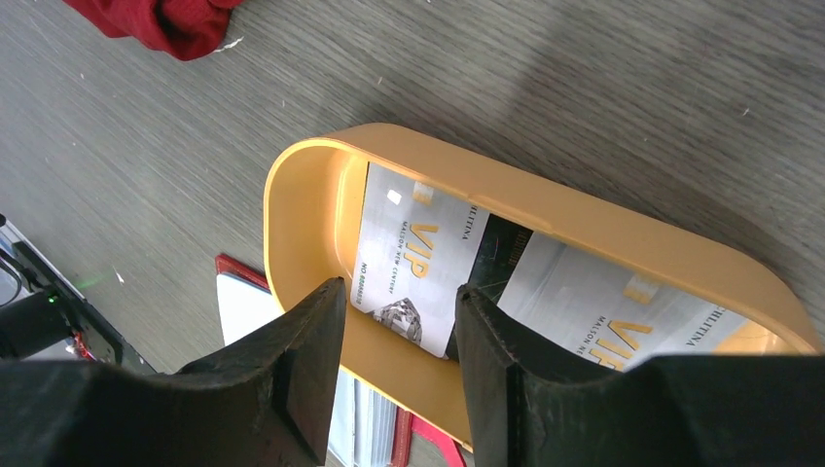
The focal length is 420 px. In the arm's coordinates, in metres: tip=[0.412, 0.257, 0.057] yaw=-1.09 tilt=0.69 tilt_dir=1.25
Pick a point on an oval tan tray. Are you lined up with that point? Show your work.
Oval tan tray: pixel (316, 182)
Going straight down, the gripper lands at: (434, 259)
Gap right in the image ≈ -0.055 m
Gap up in the image ≈ 0.026 m
Image right, in the arm's axes = (cos(yaw), sin(yaw)) = (cos(-1.09), sin(-1.09)) = (0.462, -0.887)
Image up, in the arm's axes = (-sin(yaw), cos(yaw)) = (0.887, 0.462)
Move = gap right · image right + gap up · image up = -0.055 · (0.462, -0.887) + 0.026 · (0.887, 0.462) = (-0.002, 0.061) m
Goal = tip + move = (0.412, 0.257) + (-0.002, 0.061) = (0.410, 0.318) m
Length of the move = √((-0.002)² + 0.061²) = 0.061 m
Lined up (within 0.02 m)? 0.061 ≥ 0.02, so no
